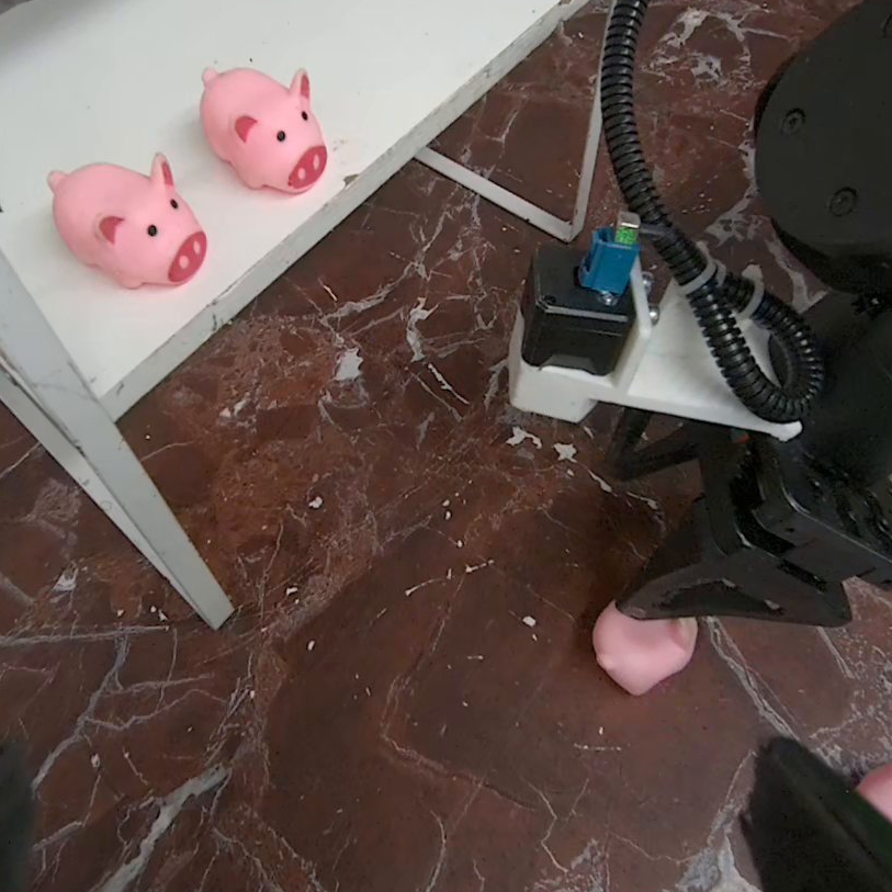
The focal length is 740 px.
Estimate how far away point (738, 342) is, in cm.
21.5
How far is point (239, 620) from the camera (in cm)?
33.9
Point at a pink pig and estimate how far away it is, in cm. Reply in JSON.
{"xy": [126, 224], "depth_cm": 21.5}
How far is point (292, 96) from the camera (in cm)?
23.9
